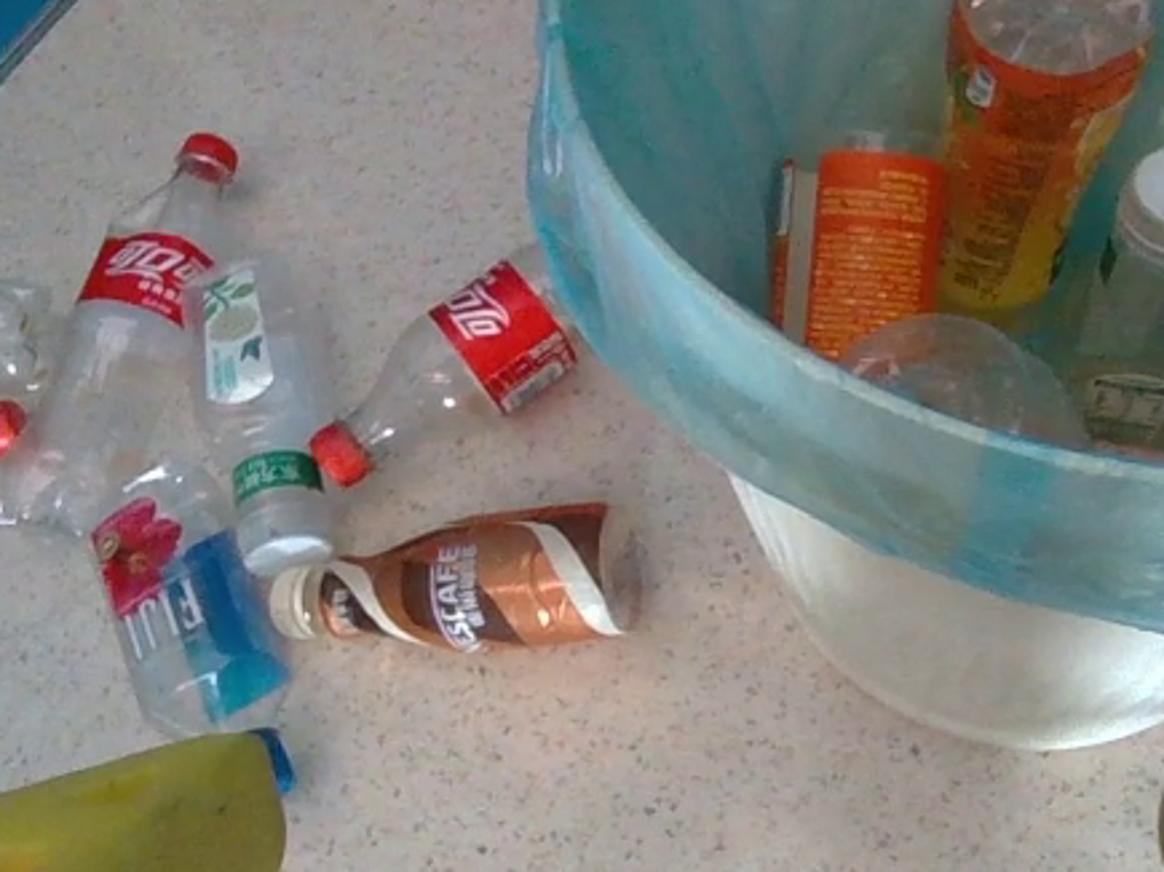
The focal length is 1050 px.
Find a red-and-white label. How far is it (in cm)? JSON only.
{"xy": [493, 319], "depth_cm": 48.2}
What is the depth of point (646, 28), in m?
0.267
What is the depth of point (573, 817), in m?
0.428
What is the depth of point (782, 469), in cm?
19.6
